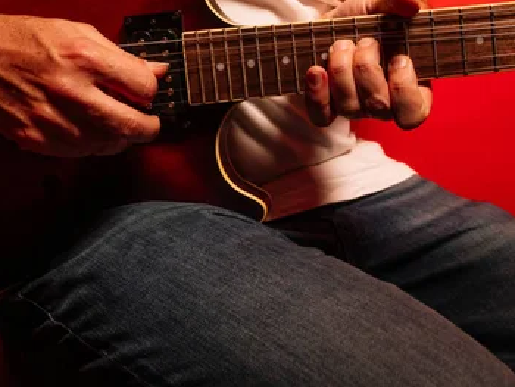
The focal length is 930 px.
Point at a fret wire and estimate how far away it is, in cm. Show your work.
Pixel: (228, 65)
Opposite edges: (224, 30), (231, 99)
Span in pixels = √((231 - 224)² + (99 - 30)²) = 69 px
True span ≈ 5.4 cm
Distance = focal length × true span / span in pixels = 930 × 5.4 / 69 = 72.8 cm
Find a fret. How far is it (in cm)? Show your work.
Pixel: (194, 69)
Opposite edges: (190, 33), (197, 103)
Span in pixels = √((197 - 190)² + (103 - 33)²) = 70 px
True span ≈ 5.5 cm
Distance = focal length × true span / span in pixels = 930 × 5.5 / 70 = 73.1 cm
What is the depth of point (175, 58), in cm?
72.2
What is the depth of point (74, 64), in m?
0.67
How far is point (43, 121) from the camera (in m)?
0.68
